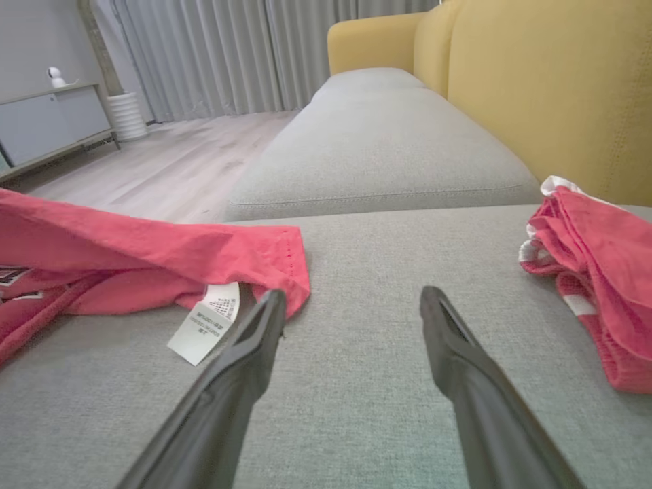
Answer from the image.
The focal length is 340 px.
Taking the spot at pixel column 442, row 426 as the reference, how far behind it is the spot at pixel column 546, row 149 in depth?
about 0.403 m
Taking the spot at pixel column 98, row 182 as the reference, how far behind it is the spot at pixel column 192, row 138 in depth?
about 0.820 m
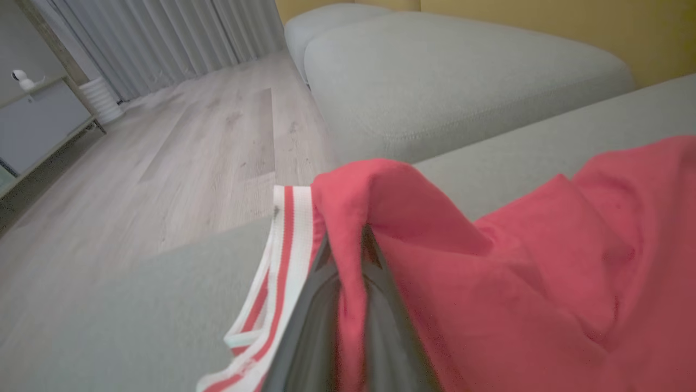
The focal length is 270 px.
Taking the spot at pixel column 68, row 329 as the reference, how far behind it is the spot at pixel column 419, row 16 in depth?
about 0.754 m
